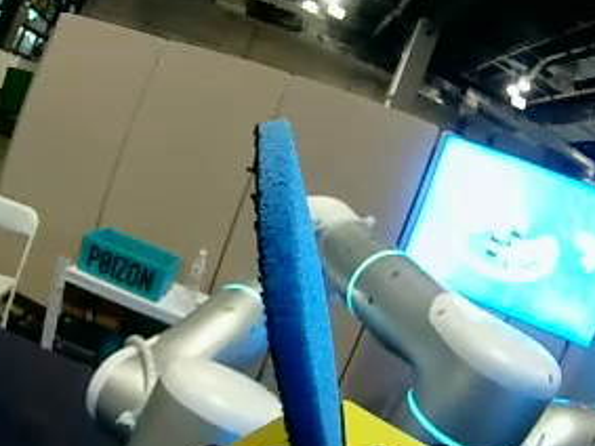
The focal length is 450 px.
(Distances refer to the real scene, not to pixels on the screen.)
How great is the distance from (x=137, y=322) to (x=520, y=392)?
1.790m

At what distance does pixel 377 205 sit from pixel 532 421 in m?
1.892

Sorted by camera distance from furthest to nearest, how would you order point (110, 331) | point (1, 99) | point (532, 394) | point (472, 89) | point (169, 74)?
1. point (472, 89)
2. point (1, 99)
3. point (169, 74)
4. point (110, 331)
5. point (532, 394)

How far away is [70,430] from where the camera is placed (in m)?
0.743

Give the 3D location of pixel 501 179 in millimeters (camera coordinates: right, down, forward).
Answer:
(872, -190, 1762)

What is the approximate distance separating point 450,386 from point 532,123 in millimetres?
7368

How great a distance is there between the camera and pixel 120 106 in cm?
230.6

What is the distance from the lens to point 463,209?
6.065 feet

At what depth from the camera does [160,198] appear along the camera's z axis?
2.310 meters

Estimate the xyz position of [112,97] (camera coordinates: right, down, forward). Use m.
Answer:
(-1.057, -0.708, 2.305)

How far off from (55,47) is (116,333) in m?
1.759

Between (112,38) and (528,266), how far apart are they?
8.178 ft

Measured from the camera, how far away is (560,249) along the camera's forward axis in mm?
1616

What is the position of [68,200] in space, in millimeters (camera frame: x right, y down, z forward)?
(-1324, -132, 2323)

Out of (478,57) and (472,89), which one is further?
(472,89)

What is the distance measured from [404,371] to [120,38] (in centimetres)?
245.8

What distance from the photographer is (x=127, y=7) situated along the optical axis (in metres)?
6.830

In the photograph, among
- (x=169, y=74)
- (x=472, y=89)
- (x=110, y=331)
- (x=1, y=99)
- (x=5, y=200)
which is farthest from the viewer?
(x=472, y=89)

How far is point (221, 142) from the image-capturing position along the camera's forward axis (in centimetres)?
227.6

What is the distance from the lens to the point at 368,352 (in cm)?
222.7

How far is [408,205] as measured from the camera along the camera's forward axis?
7.103 feet

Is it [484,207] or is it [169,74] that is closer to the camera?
[484,207]

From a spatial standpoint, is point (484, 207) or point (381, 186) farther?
point (381, 186)
